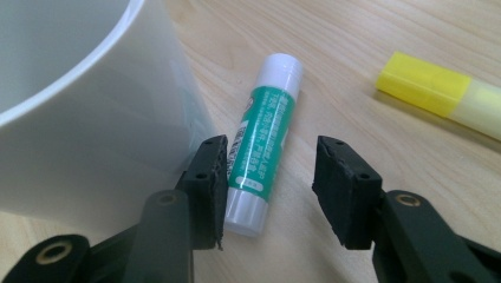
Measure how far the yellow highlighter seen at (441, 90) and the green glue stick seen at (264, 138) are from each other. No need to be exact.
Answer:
The distance separating the yellow highlighter seen at (441, 90) and the green glue stick seen at (264, 138) is roughly 0.10 m.
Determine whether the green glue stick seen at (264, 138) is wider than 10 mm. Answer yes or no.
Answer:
yes
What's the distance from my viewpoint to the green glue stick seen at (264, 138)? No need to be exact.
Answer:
The distance between the lens and the green glue stick seen at (264, 138) is 0.12 m.
